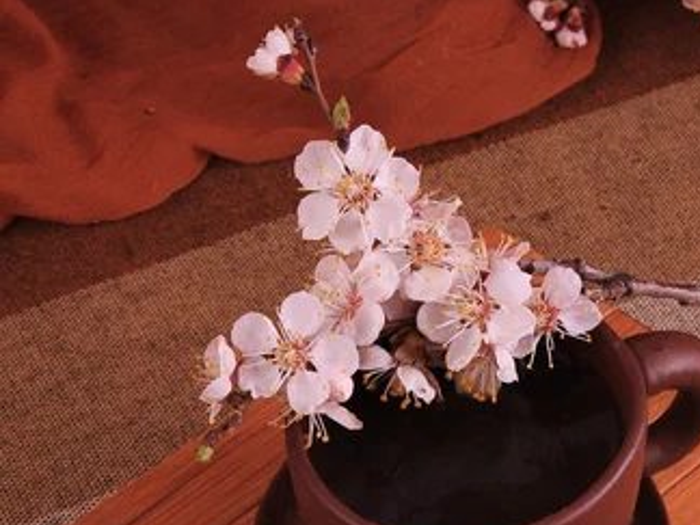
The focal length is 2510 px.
(1) How far does the cup handle near 690,389 lie from the point of view of this shot?
1. 1.132m 2. 0.722m
Solution: 2
